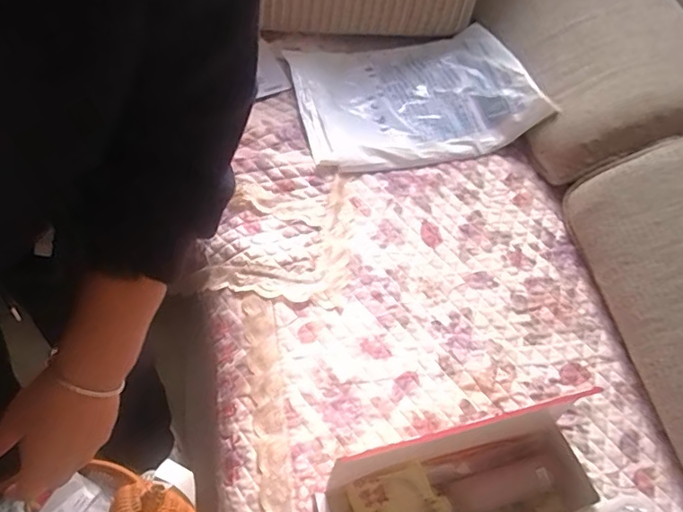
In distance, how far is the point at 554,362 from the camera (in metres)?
0.961

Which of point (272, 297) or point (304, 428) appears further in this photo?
point (272, 297)

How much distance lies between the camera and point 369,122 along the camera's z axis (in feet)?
3.975

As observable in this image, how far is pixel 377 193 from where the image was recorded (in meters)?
1.124

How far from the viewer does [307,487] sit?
74.9 centimetres

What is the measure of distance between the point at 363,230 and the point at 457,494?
51.6 cm

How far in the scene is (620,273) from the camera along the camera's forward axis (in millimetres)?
1006

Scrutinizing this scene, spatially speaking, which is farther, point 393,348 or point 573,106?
point 573,106

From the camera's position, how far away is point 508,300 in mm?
1016

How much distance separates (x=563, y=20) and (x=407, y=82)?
1.209 feet

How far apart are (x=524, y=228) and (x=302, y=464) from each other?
0.680 m

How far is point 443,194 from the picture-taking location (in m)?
1.151

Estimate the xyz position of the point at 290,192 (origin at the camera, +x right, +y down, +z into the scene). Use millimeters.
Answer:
(-107, -127, 1059)

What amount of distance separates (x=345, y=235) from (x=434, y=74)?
50.5 centimetres

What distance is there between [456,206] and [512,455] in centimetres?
53.6

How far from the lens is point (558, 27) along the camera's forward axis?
130.8 cm

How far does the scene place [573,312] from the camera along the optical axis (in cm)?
103.1

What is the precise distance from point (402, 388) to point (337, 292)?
208mm

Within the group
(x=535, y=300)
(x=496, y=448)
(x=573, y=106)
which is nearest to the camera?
(x=496, y=448)

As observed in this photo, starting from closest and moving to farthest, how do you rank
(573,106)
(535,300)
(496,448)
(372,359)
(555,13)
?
(496,448), (372,359), (535,300), (573,106), (555,13)

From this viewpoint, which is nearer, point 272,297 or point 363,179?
point 272,297

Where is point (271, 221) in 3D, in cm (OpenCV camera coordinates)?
(-13.9, -6.7, 100.7)

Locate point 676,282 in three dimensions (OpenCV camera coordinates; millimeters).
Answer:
(547, 49, 941)
